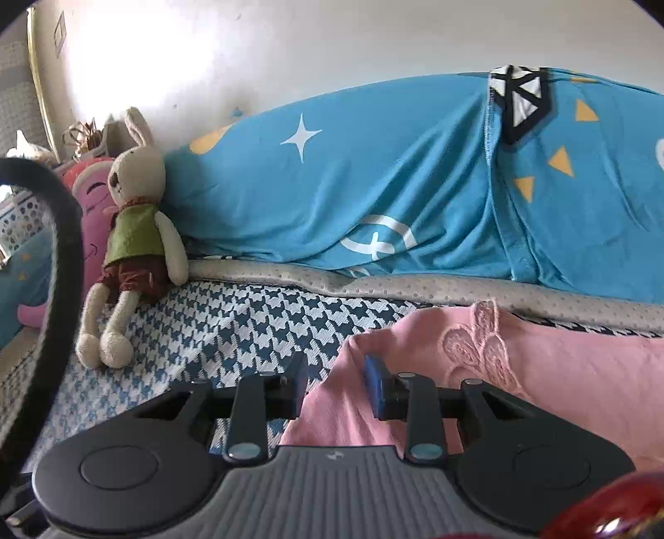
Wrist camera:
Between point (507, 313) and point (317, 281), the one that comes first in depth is point (507, 313).
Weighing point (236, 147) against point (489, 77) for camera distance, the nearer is point (489, 77).
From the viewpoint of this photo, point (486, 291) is 0.22 m away.
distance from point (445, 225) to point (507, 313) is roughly 0.09 m
